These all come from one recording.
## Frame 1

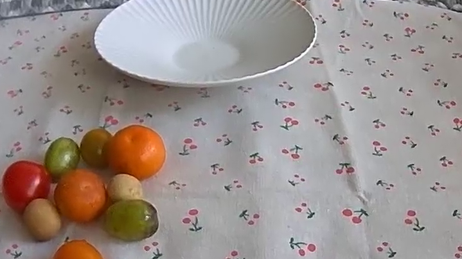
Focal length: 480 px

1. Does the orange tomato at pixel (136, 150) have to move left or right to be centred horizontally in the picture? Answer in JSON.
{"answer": "right"}
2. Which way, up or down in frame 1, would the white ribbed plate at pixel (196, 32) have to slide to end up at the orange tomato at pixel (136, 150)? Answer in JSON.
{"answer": "down"}
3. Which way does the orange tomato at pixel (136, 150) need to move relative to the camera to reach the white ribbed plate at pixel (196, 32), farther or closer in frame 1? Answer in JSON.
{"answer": "farther"}
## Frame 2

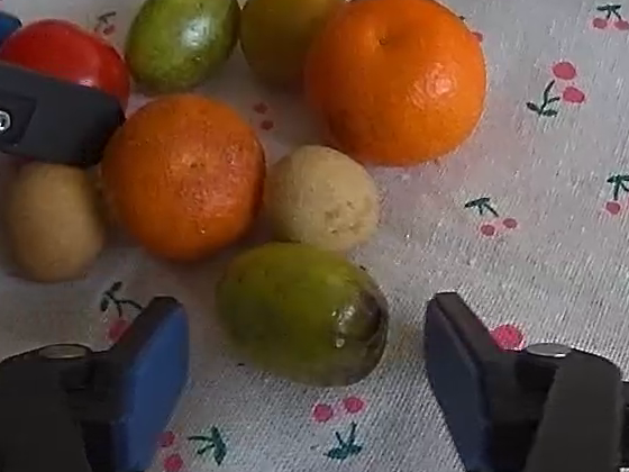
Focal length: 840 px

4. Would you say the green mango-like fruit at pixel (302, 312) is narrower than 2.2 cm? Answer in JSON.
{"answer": false}
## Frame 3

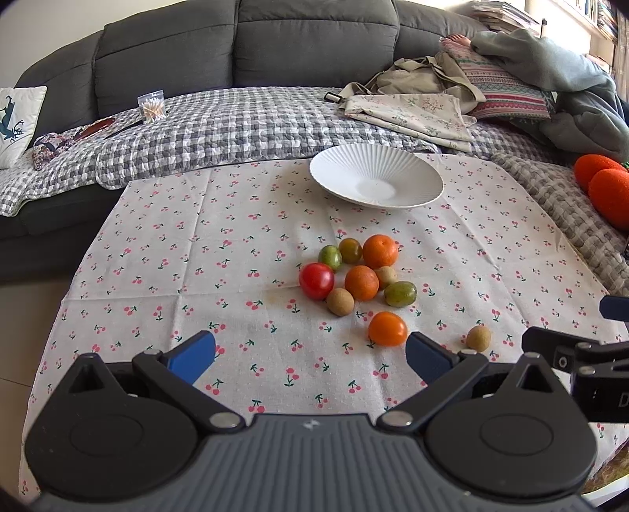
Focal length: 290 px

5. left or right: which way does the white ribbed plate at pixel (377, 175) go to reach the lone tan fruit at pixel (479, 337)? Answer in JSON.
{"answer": "right"}
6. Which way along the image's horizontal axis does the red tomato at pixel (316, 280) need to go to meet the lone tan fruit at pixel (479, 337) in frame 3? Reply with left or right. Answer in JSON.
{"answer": "right"}
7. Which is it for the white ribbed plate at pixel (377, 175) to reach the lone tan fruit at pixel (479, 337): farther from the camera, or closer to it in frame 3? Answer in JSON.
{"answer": "closer"}
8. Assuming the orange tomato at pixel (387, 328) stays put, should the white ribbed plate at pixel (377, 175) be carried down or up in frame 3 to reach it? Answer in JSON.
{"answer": "down"}
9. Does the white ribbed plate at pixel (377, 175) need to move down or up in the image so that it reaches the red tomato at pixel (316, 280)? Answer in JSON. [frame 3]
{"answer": "down"}
